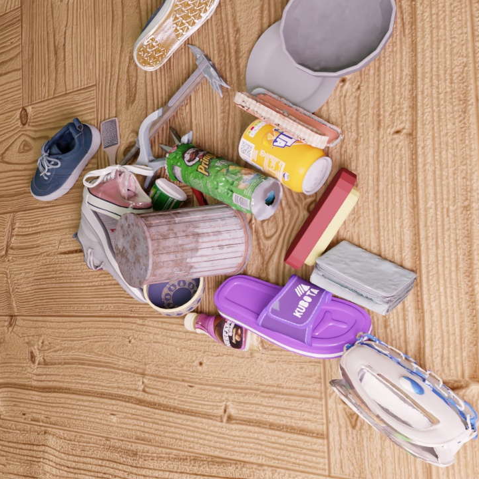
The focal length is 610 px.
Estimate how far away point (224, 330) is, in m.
1.034
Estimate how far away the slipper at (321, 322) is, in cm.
96.2
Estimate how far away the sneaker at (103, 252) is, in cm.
122.3
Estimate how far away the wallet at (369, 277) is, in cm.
90.2
